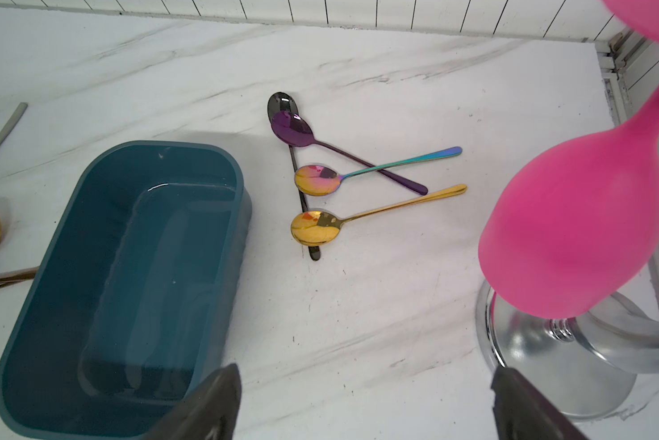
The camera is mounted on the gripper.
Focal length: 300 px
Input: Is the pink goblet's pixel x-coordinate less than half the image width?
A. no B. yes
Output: A. no
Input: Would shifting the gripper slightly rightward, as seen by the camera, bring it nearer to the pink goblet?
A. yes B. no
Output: A. yes
